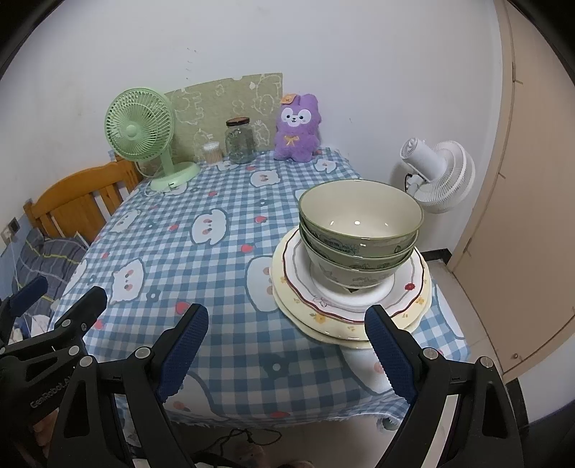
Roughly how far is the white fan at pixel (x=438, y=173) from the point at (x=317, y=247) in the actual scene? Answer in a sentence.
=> The direct distance between the white fan at pixel (x=438, y=173) and the point at (x=317, y=247) works out to 26.5 inches.
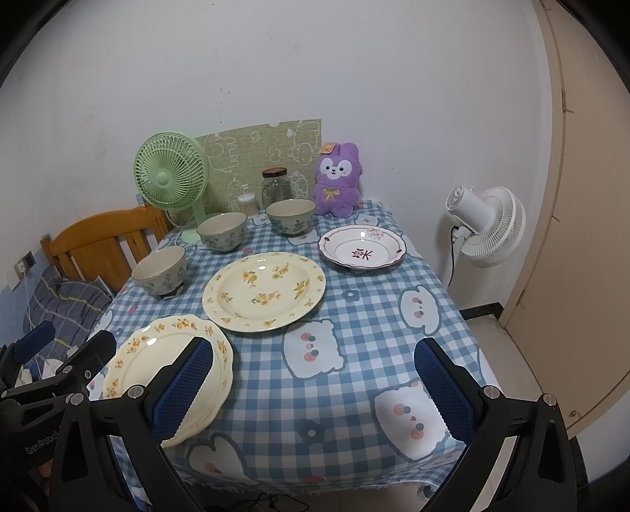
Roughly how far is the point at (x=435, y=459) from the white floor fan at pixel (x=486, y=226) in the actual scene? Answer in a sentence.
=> The direct distance between the point at (x=435, y=459) and the white floor fan at pixel (x=486, y=226) works out to 27.4 inches.
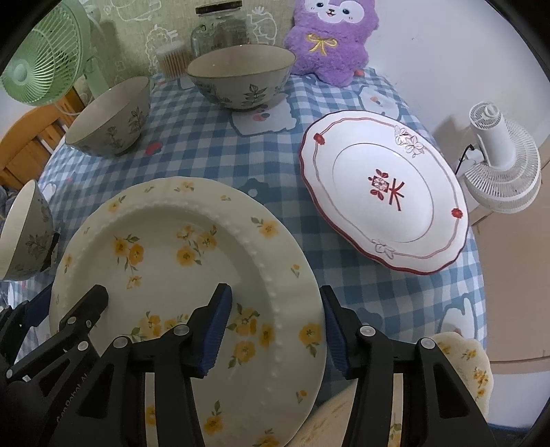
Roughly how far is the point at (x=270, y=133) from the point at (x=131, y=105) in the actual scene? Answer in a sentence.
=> The direct distance between the point at (x=270, y=133) and the point at (x=131, y=105) works out to 6.2 inches.
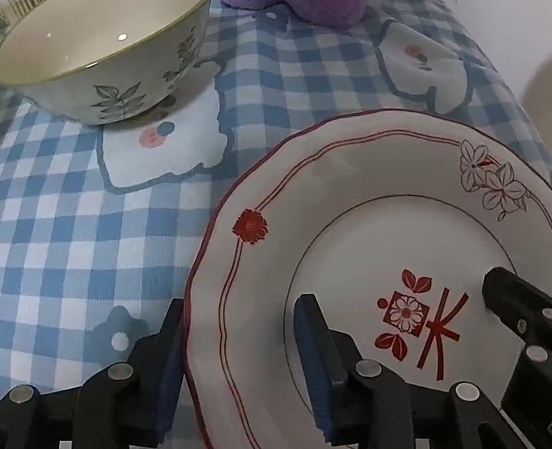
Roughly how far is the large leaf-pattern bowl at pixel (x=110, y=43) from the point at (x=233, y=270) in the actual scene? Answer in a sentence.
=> The direct distance between the large leaf-pattern bowl at pixel (x=110, y=43) and the point at (x=233, y=270) works out to 6.6 inches.
